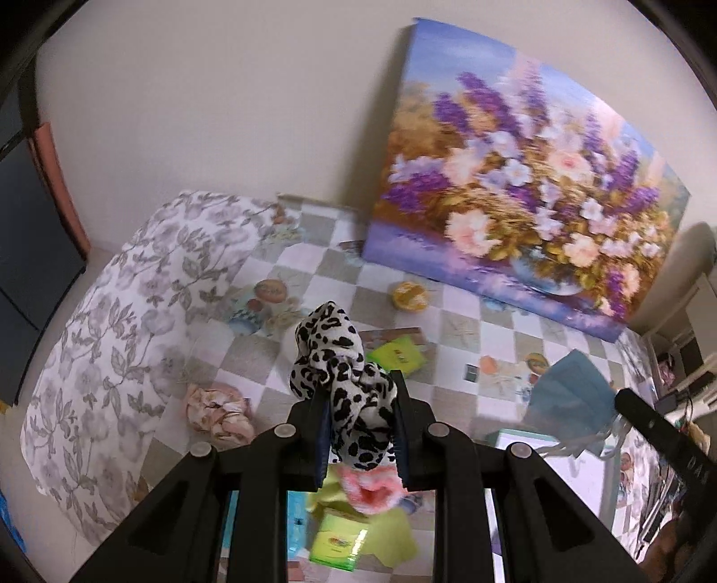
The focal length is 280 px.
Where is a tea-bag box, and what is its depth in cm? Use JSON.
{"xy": [398, 355], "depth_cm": 32.5}
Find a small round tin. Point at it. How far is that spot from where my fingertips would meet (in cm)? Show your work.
Where the fingertips would meet: at (356, 379), depth ≈ 13.1 cm
Small round tin: at (409, 295), depth ≈ 38.7 cm
Forward = object depth − fingertip depth = 38.7 − 13.1 = 25.6 cm
Right of the fingertips ≈ 7.4 cm
Down from the fingertips ≈ -5.2 cm
Distance = √(forward² + right² + down²) = √(25.6² + 7.4² + (-5.2)²) = 27.2 cm
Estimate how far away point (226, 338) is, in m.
0.333
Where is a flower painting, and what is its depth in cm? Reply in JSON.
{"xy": [529, 197], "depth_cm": 31.6}
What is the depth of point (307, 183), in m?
0.479
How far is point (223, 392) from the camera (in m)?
0.280
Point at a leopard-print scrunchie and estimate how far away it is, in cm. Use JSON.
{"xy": [340, 372], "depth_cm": 10.8}
